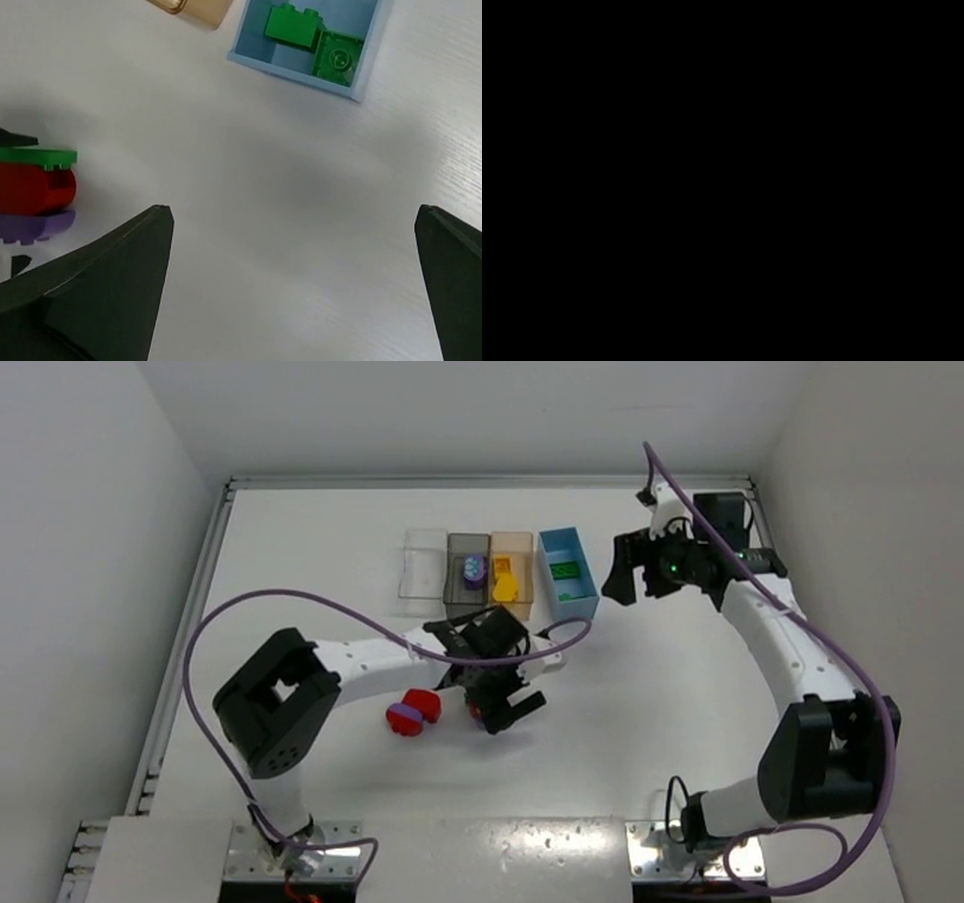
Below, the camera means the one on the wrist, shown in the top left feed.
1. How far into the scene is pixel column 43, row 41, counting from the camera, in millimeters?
~390mm
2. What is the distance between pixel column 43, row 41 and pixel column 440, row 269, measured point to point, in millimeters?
~367mm
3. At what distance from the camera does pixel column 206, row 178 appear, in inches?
~13.9in
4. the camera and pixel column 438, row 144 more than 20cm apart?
yes
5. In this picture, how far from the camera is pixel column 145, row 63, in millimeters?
~361mm
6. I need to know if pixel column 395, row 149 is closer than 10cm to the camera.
no
